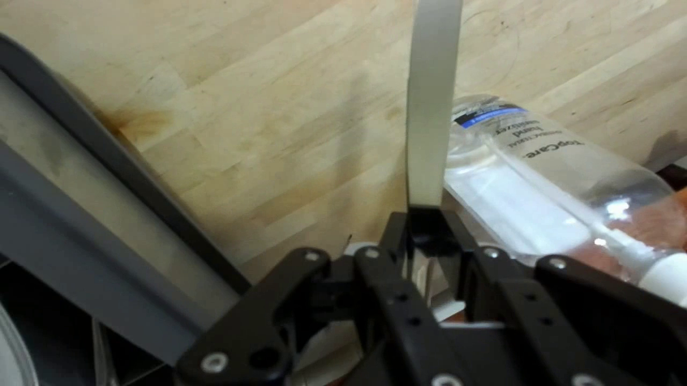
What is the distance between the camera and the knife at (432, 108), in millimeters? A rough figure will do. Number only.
142
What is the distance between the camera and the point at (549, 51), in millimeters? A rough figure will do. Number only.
355
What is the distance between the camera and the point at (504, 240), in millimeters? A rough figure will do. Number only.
272
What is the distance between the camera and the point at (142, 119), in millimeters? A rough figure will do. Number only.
296
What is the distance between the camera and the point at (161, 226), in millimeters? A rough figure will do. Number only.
275
